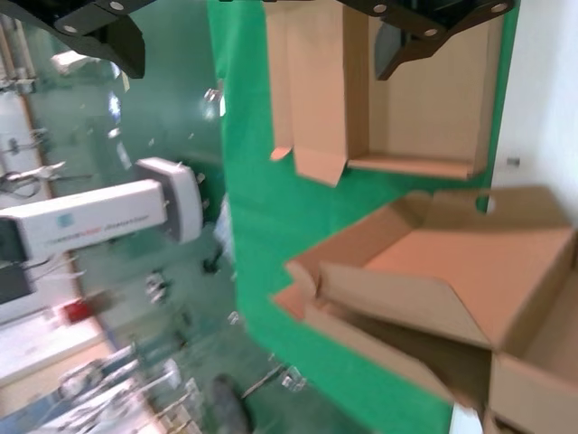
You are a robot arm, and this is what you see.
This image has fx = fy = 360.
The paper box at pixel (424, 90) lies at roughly 464 millimetres from the camera.
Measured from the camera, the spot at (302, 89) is 585 millimetres away.
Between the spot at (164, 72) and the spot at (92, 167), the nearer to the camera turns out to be the spot at (164, 72).
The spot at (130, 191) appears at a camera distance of 2334 millimetres.
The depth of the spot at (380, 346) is 294 millimetres.
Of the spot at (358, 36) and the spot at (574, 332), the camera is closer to the spot at (574, 332).
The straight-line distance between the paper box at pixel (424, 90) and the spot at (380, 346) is 338 millimetres.
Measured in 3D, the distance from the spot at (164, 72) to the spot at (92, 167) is 2722 millimetres.
